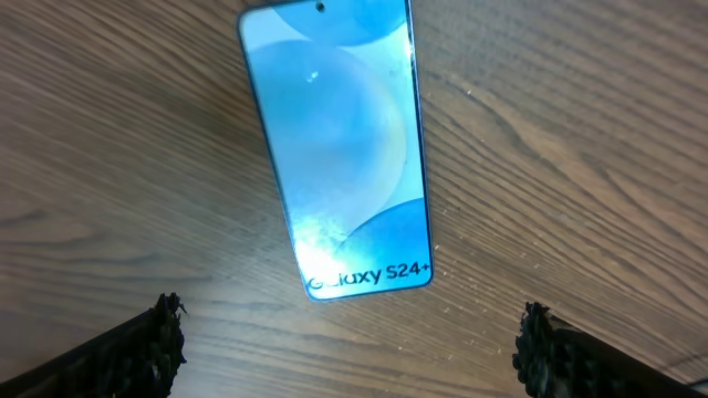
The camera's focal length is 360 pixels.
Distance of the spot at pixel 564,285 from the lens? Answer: ~22.5 centimeters
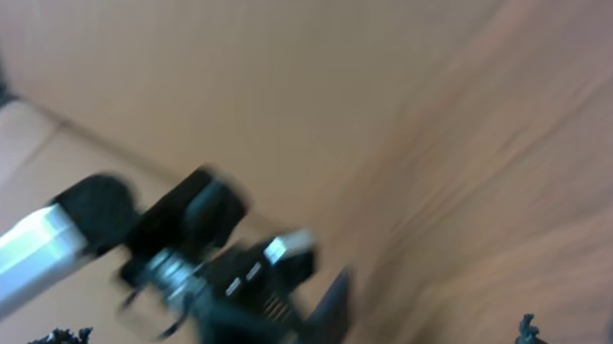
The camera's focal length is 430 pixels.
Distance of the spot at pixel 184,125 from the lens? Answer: ~95.7 centimeters
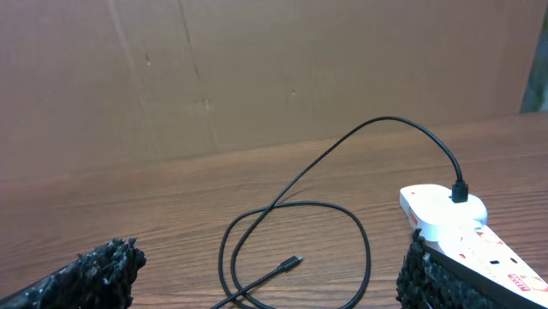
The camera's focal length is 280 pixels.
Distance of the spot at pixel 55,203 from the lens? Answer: ~55.5 centimeters
